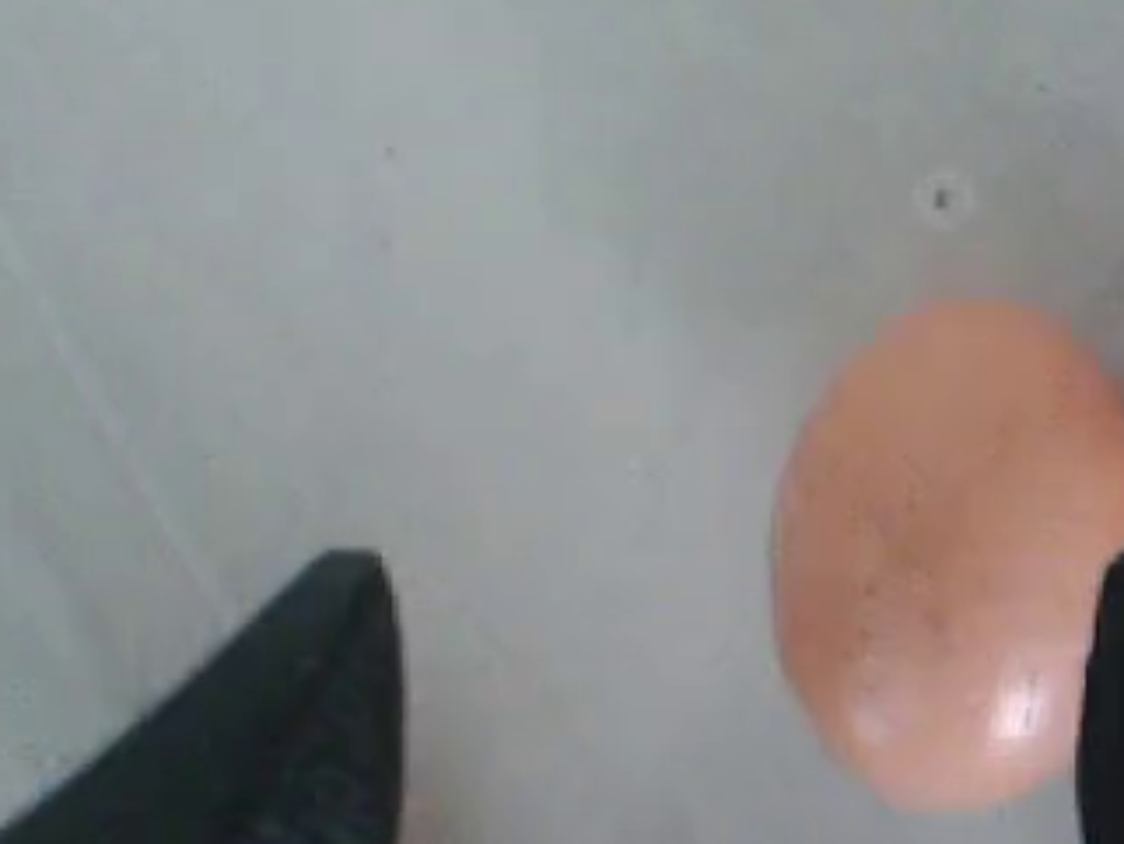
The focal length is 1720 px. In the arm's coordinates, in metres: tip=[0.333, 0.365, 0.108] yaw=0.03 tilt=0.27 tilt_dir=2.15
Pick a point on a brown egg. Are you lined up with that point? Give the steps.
Brown egg: pixel (961, 495)
Spot straight below the gripper: (831, 432)
Error right in the picture: about 0.014 m
Error up in the picture: about -0.003 m
Picture right, in the arm's axes = (cos(yaw), sin(yaw)) = (cos(0.03), sin(0.03)) = (1.000, 0.030)
Picture up, in the arm's axes = (-sin(yaw), cos(yaw)) = (-0.030, 1.000)
Move = error right * picture right + error up * picture up = 0.014 * (1.000, 0.030) + (-0.003) * (-0.030, 1.000) = (0.014, -0.003) m
Goal = tip + move = (0.333, 0.365) + (0.014, -0.003) = (0.347, 0.362) m
Distance to move = sqrt(0.014^2 + (-0.003)^2) = 0.014 m
Lined up (within 0.02 m)? 0.014 < 0.02, so yes
